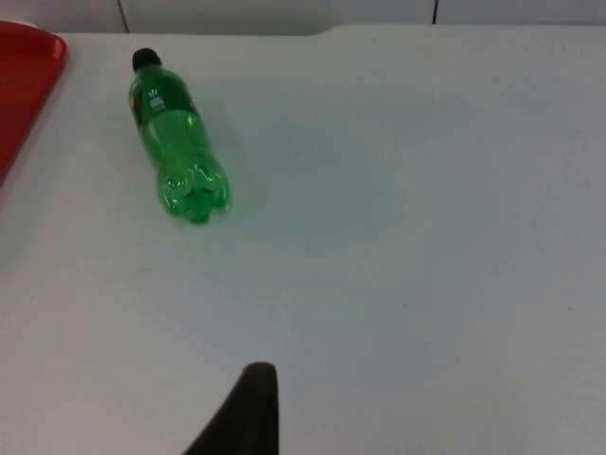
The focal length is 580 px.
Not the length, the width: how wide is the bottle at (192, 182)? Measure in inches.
About 2.2 inches.
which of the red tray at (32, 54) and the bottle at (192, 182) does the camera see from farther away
The red tray.
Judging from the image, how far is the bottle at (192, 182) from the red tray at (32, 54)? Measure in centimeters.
About 35.6 centimeters.
